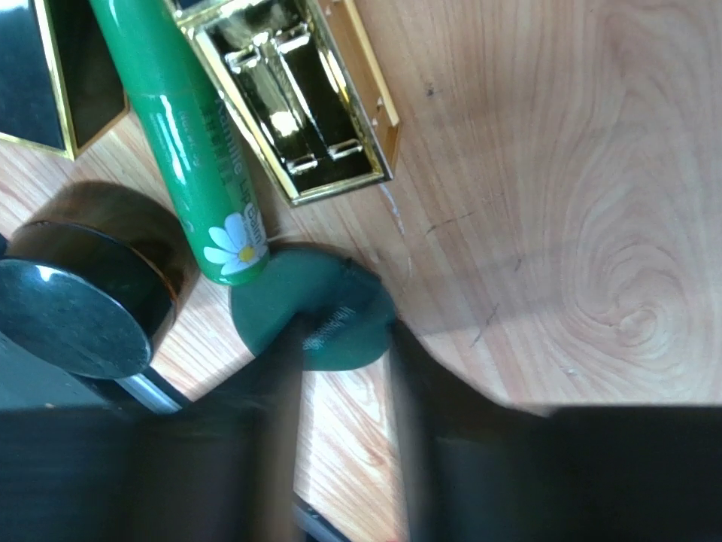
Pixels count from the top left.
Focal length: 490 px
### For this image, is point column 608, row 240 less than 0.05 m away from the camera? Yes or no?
No

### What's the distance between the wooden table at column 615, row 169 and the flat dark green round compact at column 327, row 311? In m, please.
0.078 m

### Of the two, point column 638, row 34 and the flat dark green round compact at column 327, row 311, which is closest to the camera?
Point column 638, row 34

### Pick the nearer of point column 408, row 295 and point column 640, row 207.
Point column 640, row 207

